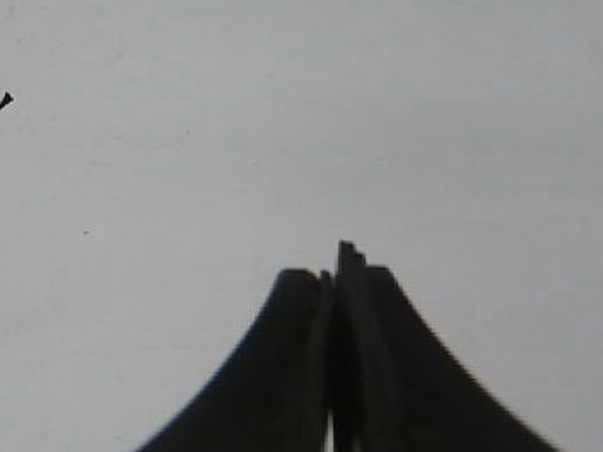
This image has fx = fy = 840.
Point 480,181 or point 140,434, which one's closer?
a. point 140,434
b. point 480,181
a
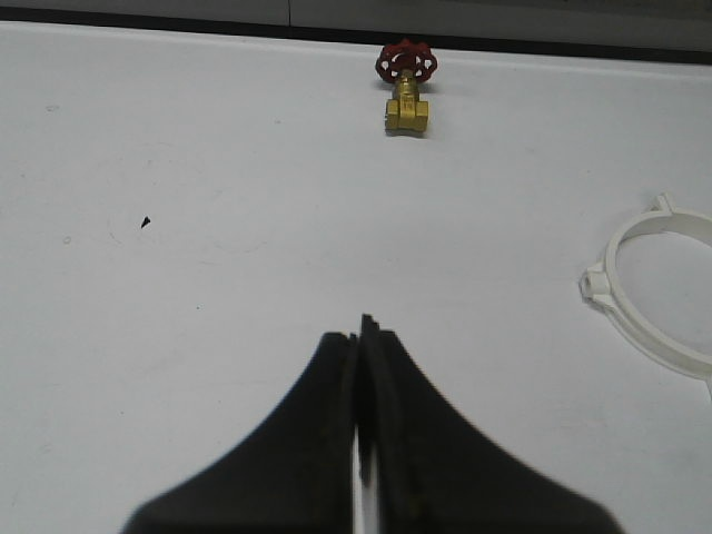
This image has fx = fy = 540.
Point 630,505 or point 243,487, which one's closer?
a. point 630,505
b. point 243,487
b
